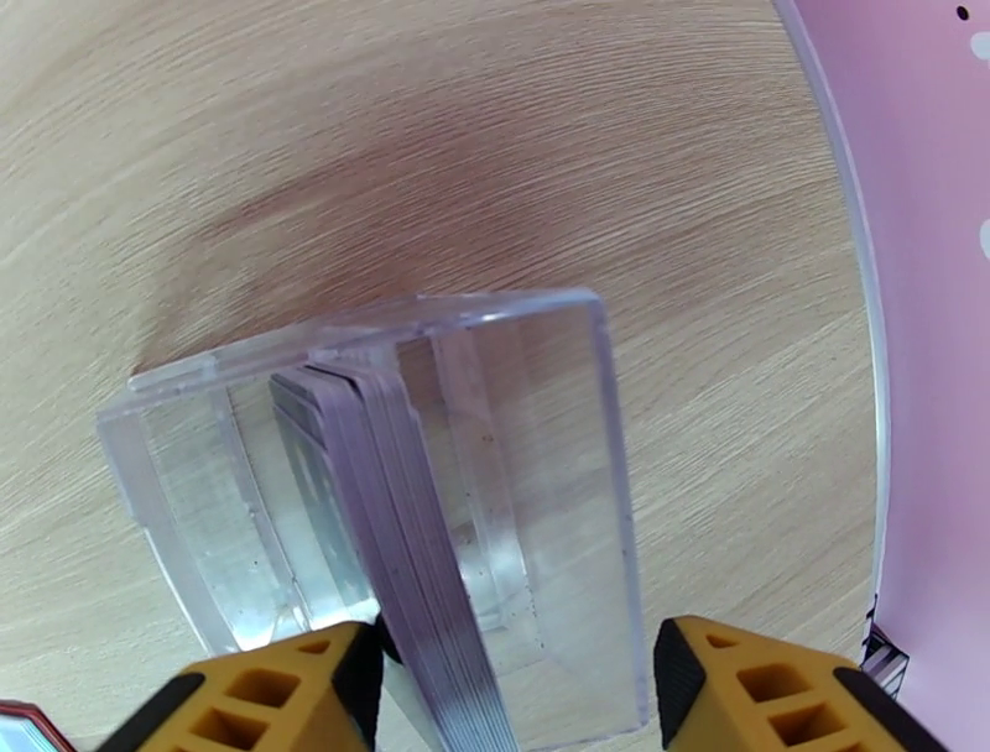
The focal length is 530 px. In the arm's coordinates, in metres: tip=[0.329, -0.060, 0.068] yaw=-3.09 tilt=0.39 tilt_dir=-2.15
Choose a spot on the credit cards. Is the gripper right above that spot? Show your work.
Credit cards: pixel (395, 495)
Spot straight below the gripper: (473, 524)
Offset right in the image ≈ -0.021 m
Offset up in the image ≈ 0.036 m
Image right, in the arm's axes = (cos(yaw), sin(yaw)) = (cos(-3.09), sin(-3.09)) = (-0.999, -0.052)
Image up, in the arm's axes = (-sin(yaw), cos(yaw)) = (0.052, -0.999)
Move = offset right × image right + offset up × image up = -0.021 × (-0.999, -0.052) + 0.036 × (0.052, -0.999) = (0.023, -0.035) m
Goal = tip + move = (0.329, -0.060) + (0.023, -0.035) = (0.352, -0.095) m
Length of the move = √(0.023² + (-0.035)²) = 0.042 m
Lined up (within 0.02 m)? 0.042 ≥ 0.02, so no
